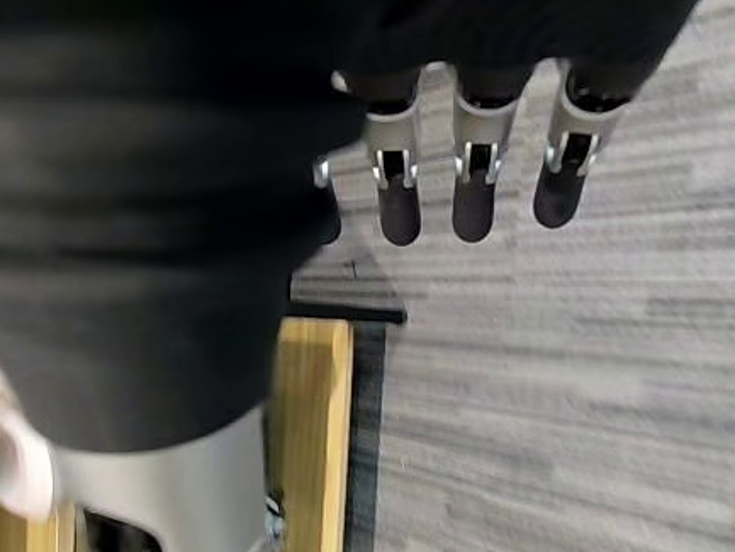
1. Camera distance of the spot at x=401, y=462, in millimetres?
Somewhere near 785 mm.
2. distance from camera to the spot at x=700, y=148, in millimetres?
About 586 mm from the camera.
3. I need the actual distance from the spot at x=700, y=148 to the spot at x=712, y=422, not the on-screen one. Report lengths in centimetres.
Just about 29.0 cm.
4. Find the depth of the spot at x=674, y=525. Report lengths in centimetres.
Maybe 55.1 cm.
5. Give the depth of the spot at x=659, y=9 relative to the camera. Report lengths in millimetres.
Looks like 72 mm.
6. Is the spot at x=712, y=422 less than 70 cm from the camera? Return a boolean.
True
